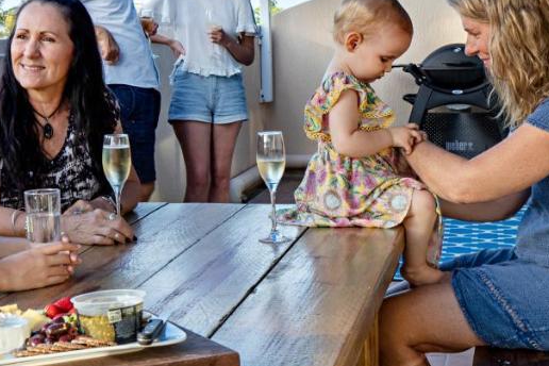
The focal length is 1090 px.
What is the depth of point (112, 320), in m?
1.481
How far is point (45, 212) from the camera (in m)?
1.877
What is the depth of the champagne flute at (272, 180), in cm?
240.4
